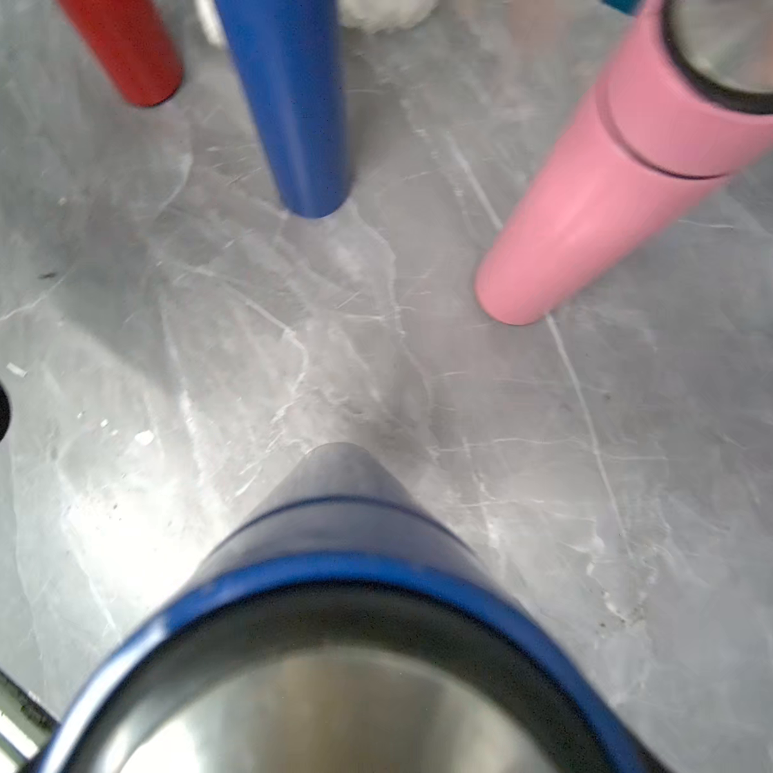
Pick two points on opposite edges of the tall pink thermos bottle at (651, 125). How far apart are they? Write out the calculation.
True size ≈ 5.9 cm
Edges: (607, 64), (703, 197)
Apparent size = √((703 - 607)² + (197 - 64)²) = 164 px
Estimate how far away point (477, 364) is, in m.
0.341
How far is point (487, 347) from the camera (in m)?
0.343
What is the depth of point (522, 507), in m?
0.322
